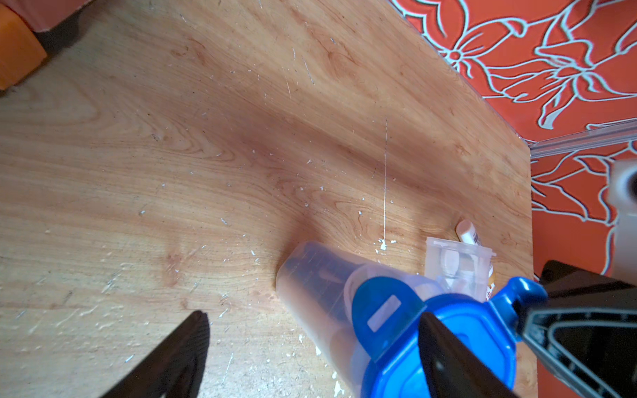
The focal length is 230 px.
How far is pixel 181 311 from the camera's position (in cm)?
19.2

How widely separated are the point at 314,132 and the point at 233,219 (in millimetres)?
131

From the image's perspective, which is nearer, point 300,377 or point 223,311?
point 223,311

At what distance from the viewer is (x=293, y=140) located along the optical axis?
0.851ft

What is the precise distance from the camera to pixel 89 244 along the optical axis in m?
0.165

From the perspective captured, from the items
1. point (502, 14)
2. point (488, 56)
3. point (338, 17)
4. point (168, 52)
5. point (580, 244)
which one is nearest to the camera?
point (168, 52)

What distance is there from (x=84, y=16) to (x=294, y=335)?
307mm

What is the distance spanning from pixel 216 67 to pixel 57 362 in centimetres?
23.8

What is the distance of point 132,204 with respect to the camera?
0.179m

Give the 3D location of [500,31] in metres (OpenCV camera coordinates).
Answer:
(0.335, -0.289, 0.422)

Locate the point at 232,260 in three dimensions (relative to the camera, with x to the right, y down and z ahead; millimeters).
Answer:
(-79, 53, 215)

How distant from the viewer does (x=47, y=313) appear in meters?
0.152

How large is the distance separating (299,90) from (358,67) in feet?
0.365

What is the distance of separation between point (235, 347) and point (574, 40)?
0.696 m

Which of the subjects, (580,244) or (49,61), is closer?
(49,61)

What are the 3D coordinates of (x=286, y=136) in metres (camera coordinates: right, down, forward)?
(-0.034, -0.065, 0.255)

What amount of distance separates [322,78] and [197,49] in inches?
5.55

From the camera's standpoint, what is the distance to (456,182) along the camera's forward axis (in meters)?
0.438

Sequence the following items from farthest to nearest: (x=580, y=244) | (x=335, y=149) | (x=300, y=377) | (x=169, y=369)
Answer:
(x=580, y=244), (x=335, y=149), (x=300, y=377), (x=169, y=369)

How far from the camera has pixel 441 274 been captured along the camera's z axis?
337 millimetres

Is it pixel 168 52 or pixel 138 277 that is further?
pixel 168 52

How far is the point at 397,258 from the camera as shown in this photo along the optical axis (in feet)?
1.096

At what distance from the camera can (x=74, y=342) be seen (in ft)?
0.518
